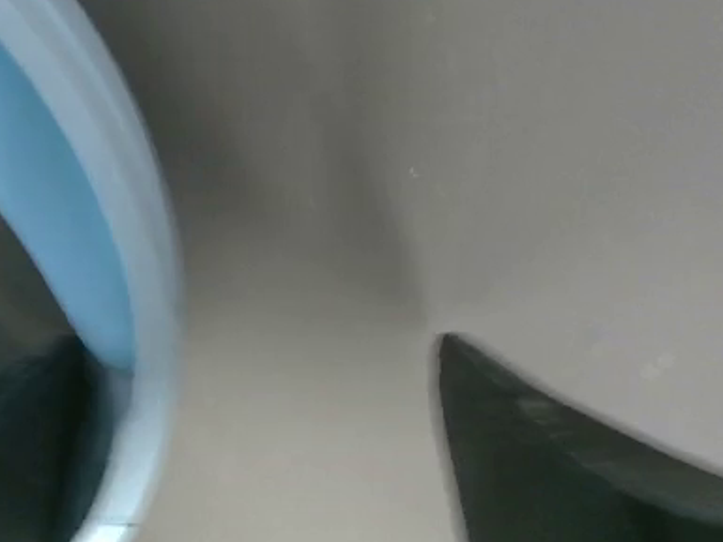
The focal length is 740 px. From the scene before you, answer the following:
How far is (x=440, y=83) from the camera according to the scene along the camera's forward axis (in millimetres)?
135

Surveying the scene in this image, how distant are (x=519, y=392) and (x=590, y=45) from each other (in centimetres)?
6.5

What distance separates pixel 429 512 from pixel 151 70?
132 millimetres

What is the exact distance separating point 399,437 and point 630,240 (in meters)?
0.069

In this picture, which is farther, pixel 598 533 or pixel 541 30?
pixel 541 30

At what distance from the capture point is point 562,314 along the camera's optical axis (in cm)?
16.7

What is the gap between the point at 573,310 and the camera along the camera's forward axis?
167 mm

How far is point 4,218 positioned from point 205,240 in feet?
0.127

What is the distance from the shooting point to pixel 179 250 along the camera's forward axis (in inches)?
5.68

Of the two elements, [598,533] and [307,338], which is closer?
[598,533]

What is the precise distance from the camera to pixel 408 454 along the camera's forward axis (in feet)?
0.602

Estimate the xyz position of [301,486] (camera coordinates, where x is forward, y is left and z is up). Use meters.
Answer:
(0.185, 0.015, -0.054)

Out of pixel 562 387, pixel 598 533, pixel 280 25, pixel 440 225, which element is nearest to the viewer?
pixel 598 533

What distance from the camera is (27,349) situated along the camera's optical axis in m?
0.152

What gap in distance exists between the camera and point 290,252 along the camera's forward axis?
0.149m

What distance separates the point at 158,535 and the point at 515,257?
0.374 feet

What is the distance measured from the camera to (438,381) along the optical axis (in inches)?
5.96

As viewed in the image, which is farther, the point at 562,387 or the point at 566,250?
the point at 562,387

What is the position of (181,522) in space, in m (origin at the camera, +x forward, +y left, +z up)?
(0.186, 0.046, -0.064)

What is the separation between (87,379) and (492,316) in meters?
0.087

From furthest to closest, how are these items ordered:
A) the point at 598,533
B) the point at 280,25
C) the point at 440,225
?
the point at 440,225 → the point at 280,25 → the point at 598,533

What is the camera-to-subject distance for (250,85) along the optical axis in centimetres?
13.0

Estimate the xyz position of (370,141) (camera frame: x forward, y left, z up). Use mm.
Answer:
(139, -2, 24)
